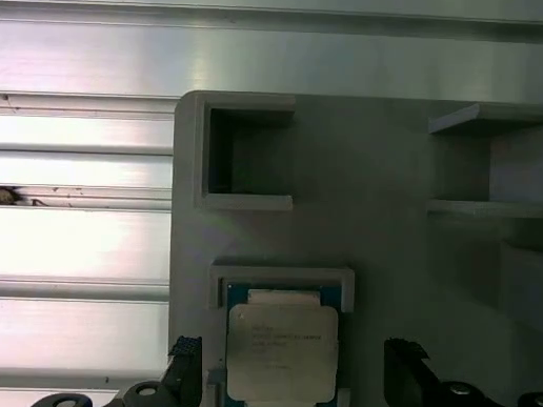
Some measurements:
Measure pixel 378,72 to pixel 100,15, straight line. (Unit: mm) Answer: Just about 123 mm.
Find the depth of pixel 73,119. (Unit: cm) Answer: Around 17.8 cm.
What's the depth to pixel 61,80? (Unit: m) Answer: The camera is 0.176 m from pixel 61,80.
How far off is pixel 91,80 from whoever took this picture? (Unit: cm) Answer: Somewhere near 17.7 cm.
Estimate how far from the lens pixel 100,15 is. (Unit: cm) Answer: 17.6 cm from the camera.
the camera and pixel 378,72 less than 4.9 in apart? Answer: no
